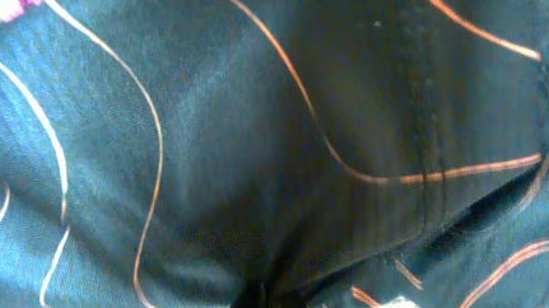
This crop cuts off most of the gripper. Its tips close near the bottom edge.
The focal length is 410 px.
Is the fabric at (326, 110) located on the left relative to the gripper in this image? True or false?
False
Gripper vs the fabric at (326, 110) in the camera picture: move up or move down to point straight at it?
Up
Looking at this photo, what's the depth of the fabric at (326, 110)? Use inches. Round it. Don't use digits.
Three inches
